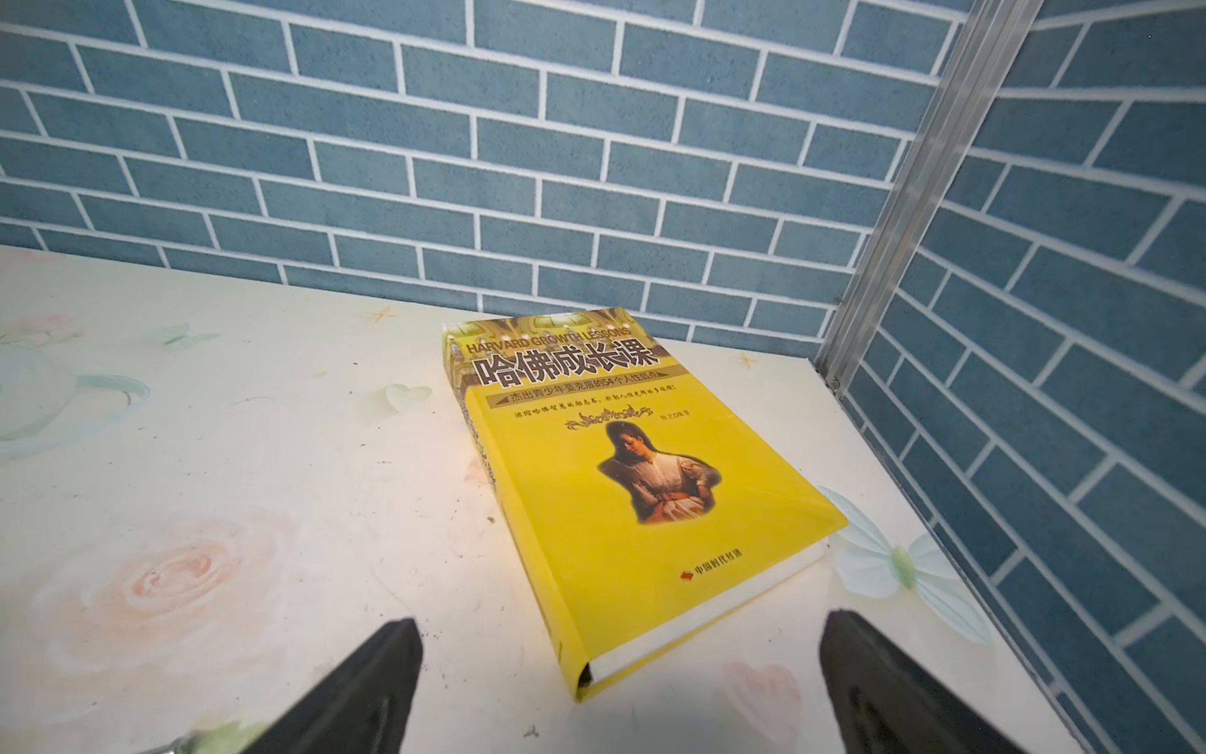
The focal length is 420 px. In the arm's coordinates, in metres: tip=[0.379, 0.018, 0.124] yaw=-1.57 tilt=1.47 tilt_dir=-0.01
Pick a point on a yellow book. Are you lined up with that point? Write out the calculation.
Yellow book: pixel (652, 509)
Spot straight below the gripper: below the image
Offset right in the image ≈ 0.032 m
Offset up in the image ≈ 0.109 m
Image right, in the arm's axes = (cos(yaw), sin(yaw)) = (cos(-1.57), sin(-1.57)) = (0.001, -1.000)
Image up, in the arm's axes = (-sin(yaw), cos(yaw)) = (1.000, 0.001)
Move = offset right * image right + offset up * image up = 0.032 * (0.001, -1.000) + 0.109 * (1.000, 0.001) = (0.109, -0.032) m
Goal = tip + move = (0.379, 0.018) + (0.109, -0.032) = (0.488, -0.014) m
Length of the move = sqrt(0.109^2 + (-0.032)^2) = 0.114 m
Lined up (within 0.02 m)? 0.114 >= 0.02, so no
